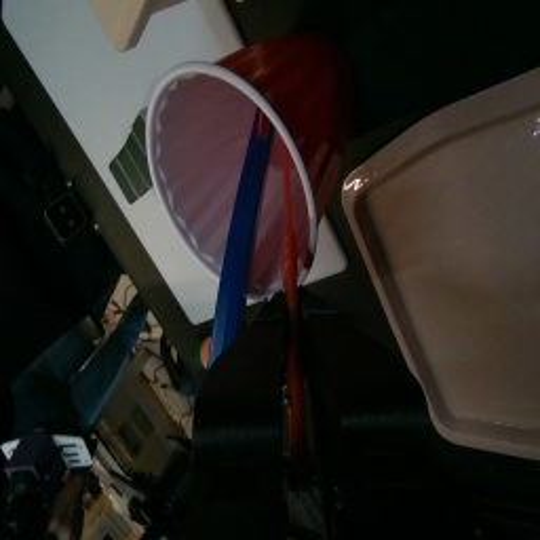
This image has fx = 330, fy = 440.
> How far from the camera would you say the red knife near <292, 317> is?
12.3 centimetres or so.
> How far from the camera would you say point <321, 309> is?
11.6 centimetres or so.
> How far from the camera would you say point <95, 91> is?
34.5 centimetres or so.
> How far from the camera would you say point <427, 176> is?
21.0 centimetres or so.
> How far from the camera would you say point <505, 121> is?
17.5 centimetres or so.
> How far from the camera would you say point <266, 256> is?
19.0 centimetres or so.
